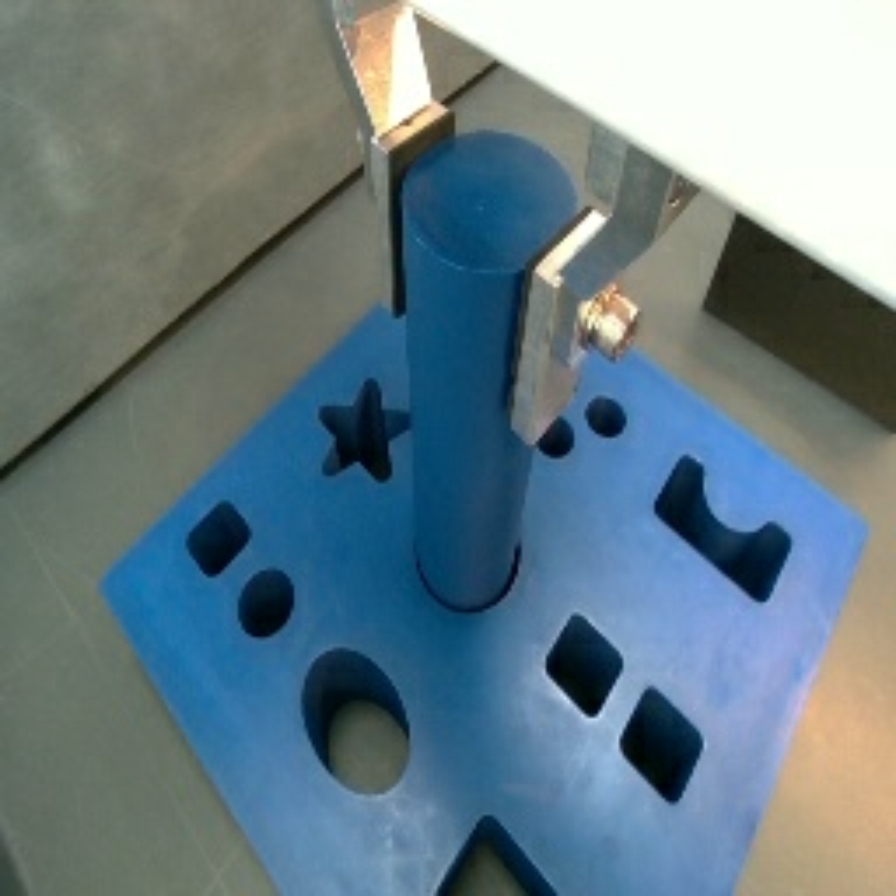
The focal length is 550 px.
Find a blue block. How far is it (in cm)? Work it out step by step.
Position in the image: (624, 719)
Endpoints: (115, 566), (810, 680)
Apparent size = √((810 − 115)² + (680 − 566)²) = 704 px
Physical size ≈ 26.9 cm
Distance from the camera = focal length × physical size ÷ apparent size = 550 × 26.9 ÷ 704 = 21.0 cm
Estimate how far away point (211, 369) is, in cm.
33.5
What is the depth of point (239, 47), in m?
0.36
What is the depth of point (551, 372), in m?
0.12
